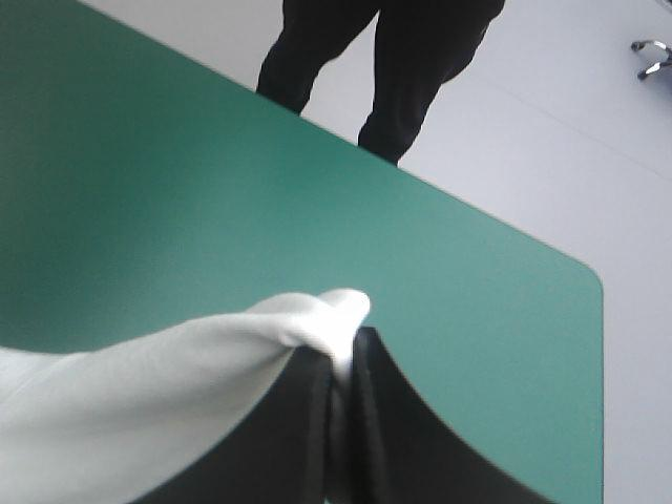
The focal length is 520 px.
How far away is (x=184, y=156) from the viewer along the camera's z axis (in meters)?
0.590

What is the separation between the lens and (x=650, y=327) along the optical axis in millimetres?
1774

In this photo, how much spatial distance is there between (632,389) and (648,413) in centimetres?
7.7

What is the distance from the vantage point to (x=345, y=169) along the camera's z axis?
66.7 centimetres

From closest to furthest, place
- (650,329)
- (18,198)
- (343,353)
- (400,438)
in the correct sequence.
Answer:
(400,438) → (343,353) → (18,198) → (650,329)

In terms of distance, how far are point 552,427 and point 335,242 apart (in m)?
0.307

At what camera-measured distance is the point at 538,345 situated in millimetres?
614

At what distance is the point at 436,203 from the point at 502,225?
0.339 ft

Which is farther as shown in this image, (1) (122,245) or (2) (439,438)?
(1) (122,245)

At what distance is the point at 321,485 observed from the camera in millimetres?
63

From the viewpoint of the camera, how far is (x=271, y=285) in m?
0.541

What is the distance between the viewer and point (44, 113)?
0.556 metres

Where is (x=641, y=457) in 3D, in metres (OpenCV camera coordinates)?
(0.876, 0.657, 1.494)

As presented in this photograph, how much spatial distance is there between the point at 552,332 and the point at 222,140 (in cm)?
46.1

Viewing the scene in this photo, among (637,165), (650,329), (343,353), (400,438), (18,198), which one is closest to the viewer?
(400,438)

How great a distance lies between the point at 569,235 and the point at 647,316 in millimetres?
366

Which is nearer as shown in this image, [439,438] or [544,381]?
[439,438]

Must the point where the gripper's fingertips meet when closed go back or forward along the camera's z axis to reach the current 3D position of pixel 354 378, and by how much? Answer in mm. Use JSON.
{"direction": "back", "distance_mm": 25}

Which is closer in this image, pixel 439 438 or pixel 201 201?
pixel 439 438

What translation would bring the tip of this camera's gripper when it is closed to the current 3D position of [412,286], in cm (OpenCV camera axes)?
(8.9, 3.6, 48.0)

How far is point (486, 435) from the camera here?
20.85 inches

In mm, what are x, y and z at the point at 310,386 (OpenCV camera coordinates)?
(-4, 28, 90)

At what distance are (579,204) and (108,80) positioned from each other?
5.993ft

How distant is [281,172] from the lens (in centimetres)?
62.7

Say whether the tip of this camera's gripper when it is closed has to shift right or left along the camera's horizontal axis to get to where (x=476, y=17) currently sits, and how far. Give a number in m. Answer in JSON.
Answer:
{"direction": "right", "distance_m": 0.241}

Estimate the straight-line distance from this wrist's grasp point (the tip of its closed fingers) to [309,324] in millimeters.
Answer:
16

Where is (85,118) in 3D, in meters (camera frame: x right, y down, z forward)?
(-0.272, -0.120, 0.571)
